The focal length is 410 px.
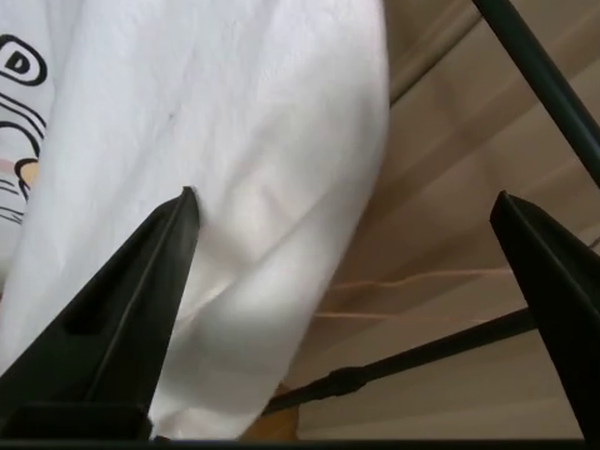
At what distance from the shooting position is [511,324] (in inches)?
14.10

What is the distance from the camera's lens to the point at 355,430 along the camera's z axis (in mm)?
1217

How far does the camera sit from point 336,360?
1273 millimetres

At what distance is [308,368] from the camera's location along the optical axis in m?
1.391
